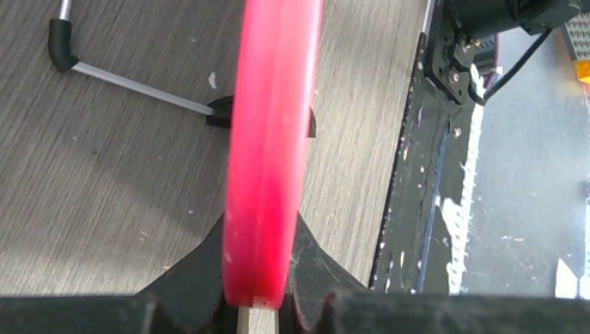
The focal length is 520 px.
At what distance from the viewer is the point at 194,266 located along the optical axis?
0.096 m

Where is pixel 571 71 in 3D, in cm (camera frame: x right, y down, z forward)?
(44.3, -15.4, 84.7)

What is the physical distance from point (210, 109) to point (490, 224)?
1.255 ft

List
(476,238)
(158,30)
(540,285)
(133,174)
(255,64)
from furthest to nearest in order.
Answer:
1. (540,285)
2. (476,238)
3. (158,30)
4. (133,174)
5. (255,64)

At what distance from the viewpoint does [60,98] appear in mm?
251

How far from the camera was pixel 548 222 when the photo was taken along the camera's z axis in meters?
0.698

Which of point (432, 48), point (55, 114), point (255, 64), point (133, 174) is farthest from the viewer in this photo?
point (432, 48)

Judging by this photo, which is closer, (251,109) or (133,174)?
(251,109)

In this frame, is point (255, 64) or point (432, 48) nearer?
point (255, 64)

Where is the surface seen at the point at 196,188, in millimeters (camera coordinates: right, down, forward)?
(-59, 13, 304)

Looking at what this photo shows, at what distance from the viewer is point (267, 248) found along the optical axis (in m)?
0.068

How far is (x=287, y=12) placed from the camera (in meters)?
0.065

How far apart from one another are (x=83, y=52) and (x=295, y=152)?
231 mm

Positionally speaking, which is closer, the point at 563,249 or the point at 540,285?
the point at 540,285

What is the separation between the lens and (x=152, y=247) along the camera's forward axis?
0.280m

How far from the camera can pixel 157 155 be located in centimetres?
28.7

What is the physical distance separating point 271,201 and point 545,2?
483mm

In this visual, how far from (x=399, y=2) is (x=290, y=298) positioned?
46.1 cm

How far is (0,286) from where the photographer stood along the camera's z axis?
0.223m

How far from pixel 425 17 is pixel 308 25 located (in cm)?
49.5

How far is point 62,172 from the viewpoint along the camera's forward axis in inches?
9.76

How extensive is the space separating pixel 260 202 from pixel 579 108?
3.002ft

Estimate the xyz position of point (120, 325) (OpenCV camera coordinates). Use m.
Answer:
(-0.011, 0.010, 0.033)
